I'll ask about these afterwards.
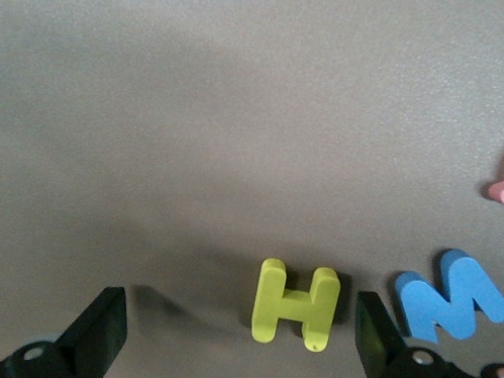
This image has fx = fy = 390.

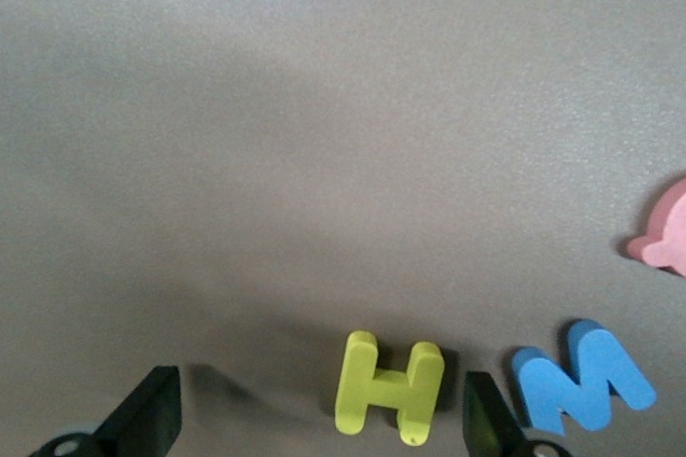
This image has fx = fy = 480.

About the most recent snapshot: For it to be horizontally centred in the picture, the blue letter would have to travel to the left.
